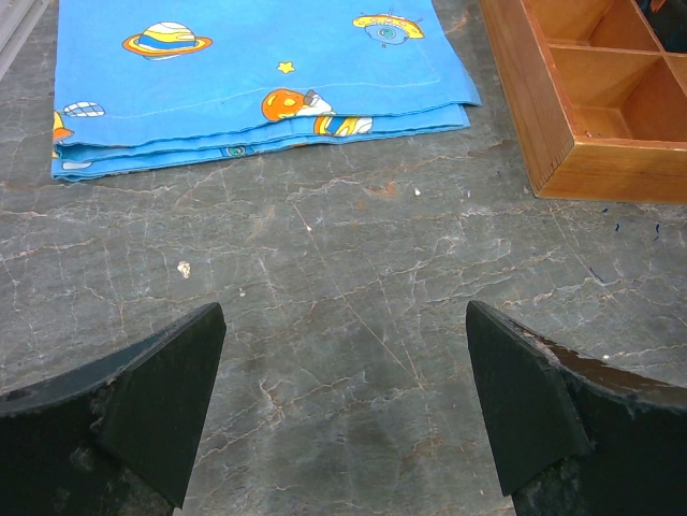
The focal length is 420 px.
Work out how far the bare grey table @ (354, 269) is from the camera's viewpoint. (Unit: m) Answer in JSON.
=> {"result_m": 0.231}
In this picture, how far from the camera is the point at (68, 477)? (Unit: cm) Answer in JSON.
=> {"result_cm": 7.3}
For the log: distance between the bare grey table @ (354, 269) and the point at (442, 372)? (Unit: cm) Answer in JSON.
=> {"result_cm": 7.1}
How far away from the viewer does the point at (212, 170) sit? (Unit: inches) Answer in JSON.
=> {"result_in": 10.1}
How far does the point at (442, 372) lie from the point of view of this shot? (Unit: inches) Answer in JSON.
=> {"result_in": 8.1}
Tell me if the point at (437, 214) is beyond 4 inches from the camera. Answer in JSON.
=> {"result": true}
